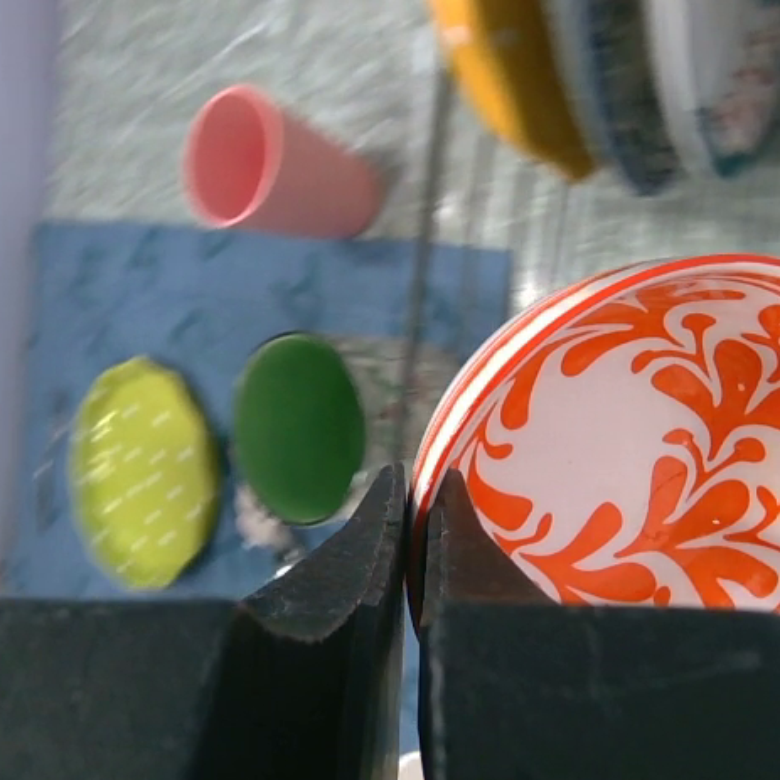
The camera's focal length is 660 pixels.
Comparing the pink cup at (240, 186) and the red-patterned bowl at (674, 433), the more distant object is the pink cup.
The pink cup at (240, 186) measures 6.9 cm across.
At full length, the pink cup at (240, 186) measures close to 11.6 cm.
